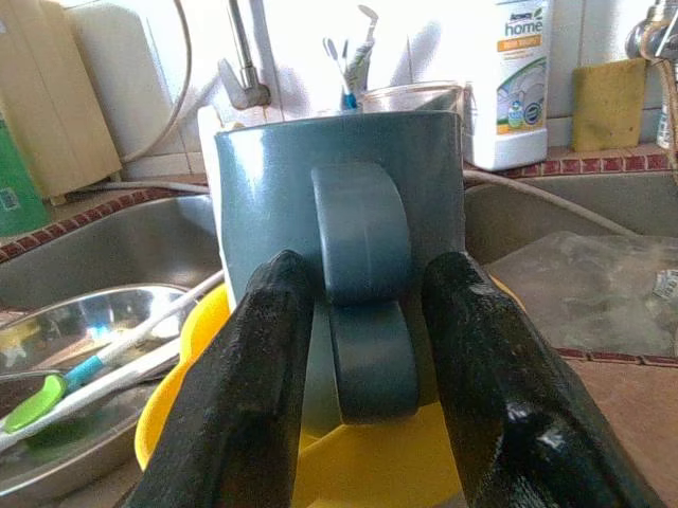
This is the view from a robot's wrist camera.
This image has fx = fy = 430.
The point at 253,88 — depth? Depth: 22.7 inches.
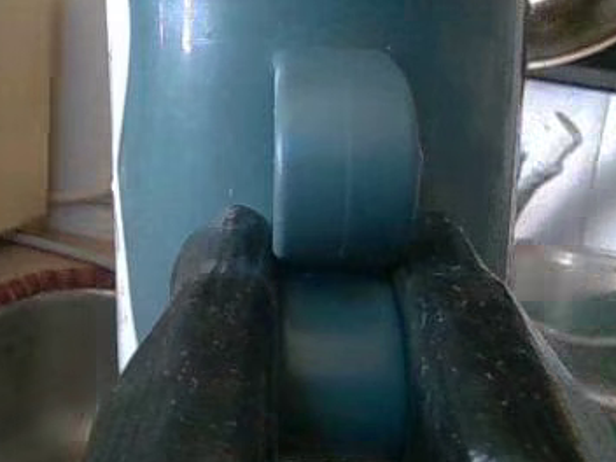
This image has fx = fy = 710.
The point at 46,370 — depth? Depth: 23.0 inches.
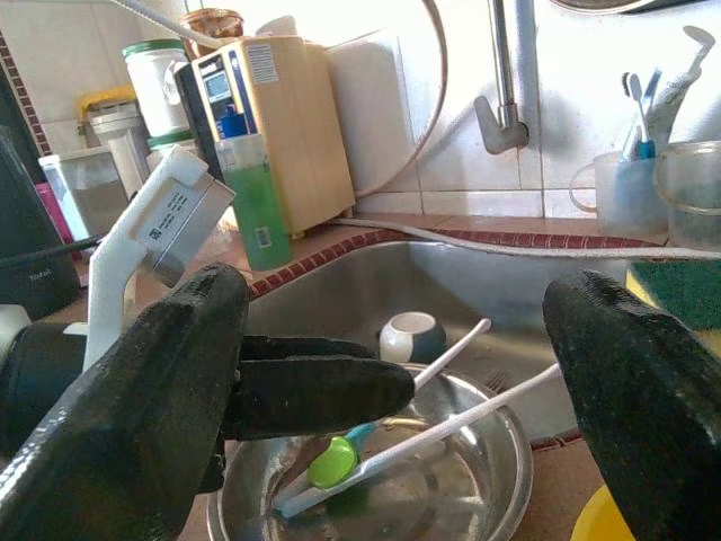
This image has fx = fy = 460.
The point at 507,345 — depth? Depth: 22.3 inches.
